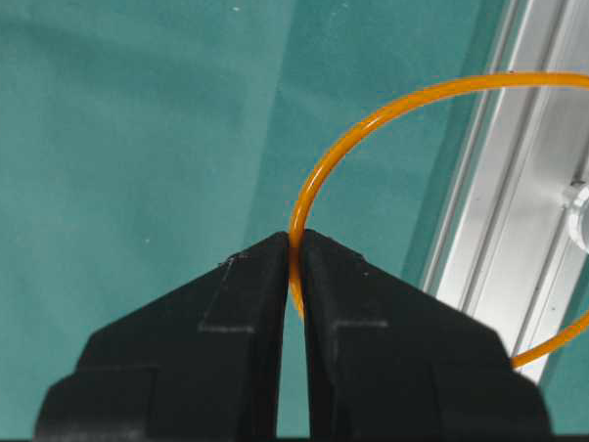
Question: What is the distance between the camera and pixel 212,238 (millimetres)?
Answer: 307 mm

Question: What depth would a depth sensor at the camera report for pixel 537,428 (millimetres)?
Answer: 67 mm

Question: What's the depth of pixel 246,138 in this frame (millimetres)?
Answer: 293 mm

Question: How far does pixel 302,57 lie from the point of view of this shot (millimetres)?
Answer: 283 mm

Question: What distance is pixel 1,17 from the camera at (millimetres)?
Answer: 275 mm

